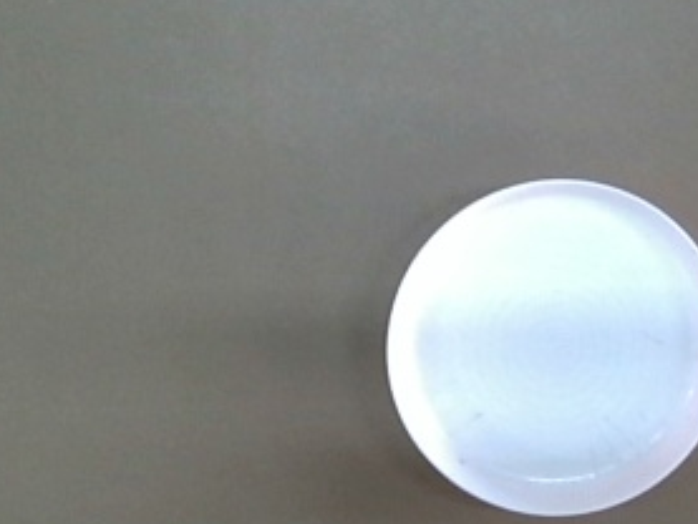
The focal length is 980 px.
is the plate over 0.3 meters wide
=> Nope.
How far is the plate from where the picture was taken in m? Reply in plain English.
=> Approximately 0.542 meters.
